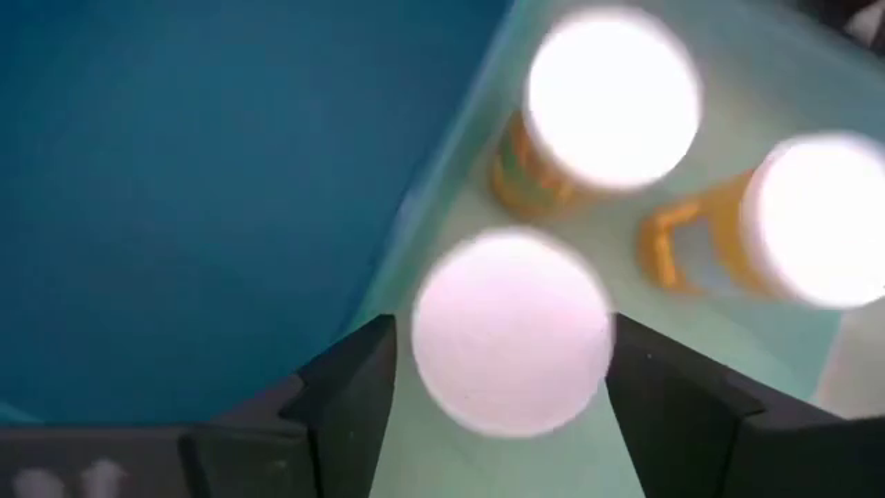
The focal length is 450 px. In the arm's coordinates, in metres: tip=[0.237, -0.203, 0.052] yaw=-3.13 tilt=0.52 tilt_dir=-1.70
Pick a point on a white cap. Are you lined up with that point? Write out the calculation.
White cap: at (512, 339)
Spot straight below the gripper: (492, 326)
Gap right in the picture ≈ -0.001 m
Gap up in the picture ≈ -0.003 m
Picture right, in the arm's axes = (cos(yaw), sin(yaw)) = (cos(-3.13), sin(-3.13)) = (-1.000, -0.012)
Picture up, in the arm's axes = (-sin(yaw), cos(yaw)) = (0.012, -1.000)
Move = gap right × picture right + gap up × picture up = -0.001 × (-1.000, -0.012) + (-0.003) × (0.012, -1.000) = (0.001, 0.003) m
Target = tip + move = (0.237, -0.203) + (0.001, 0.003) = (0.238, -0.200) m
Length of the move = √(0.001² + 0.003²) = 0.003 m
Lined up (within 0.02 m)? 0.003 < 0.02, so yes
